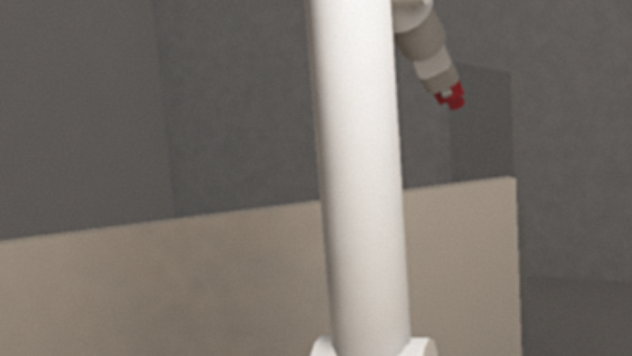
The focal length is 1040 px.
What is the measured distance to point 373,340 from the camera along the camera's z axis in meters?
0.77

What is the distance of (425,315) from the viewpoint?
1.38 metres

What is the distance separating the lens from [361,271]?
2.473 feet

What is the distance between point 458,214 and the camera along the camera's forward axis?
53.59 inches

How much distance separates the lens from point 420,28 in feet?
3.27

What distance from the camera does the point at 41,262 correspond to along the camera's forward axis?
4.075 ft
